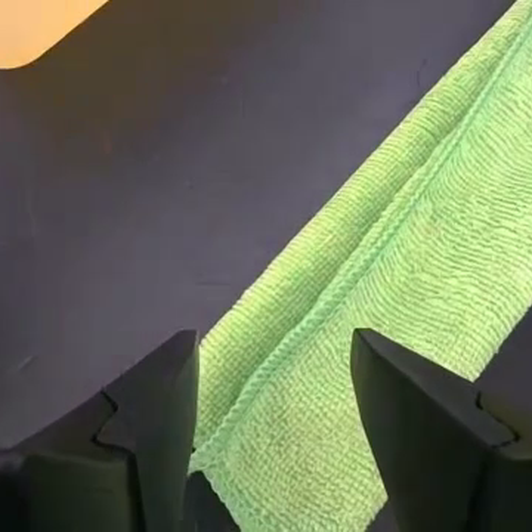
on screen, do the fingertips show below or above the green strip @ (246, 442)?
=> above
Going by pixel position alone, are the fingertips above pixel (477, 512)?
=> yes
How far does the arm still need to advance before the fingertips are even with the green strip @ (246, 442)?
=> 0.034 m
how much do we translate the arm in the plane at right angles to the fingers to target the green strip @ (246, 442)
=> left: 0.006 m, then down: 0.053 m
